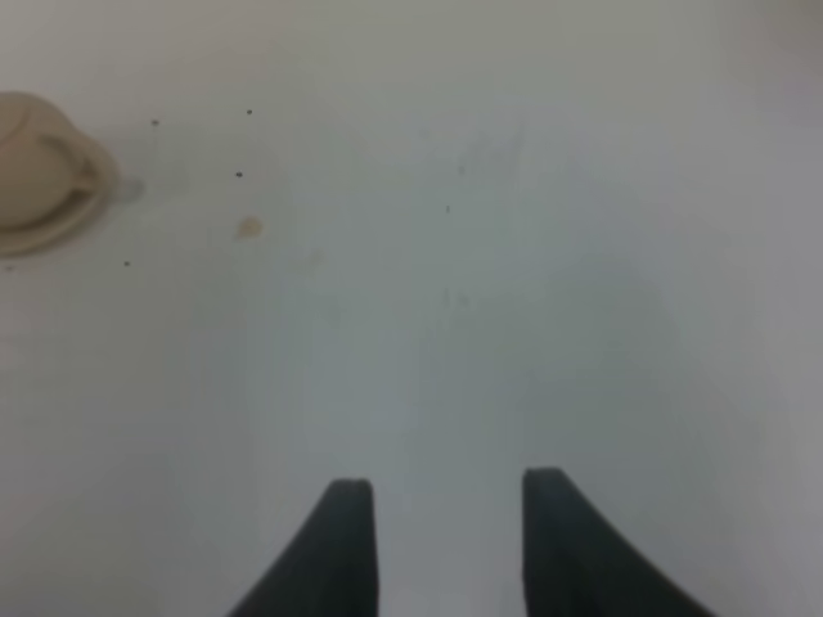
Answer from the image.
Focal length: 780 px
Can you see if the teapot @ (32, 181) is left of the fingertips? Yes
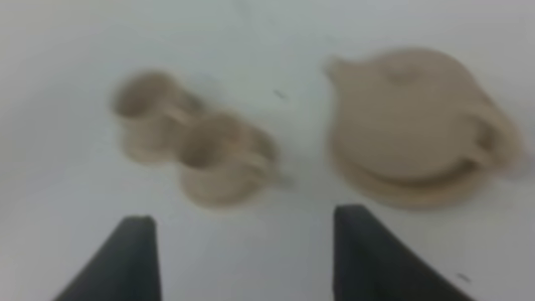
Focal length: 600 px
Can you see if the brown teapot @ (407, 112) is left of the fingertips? No
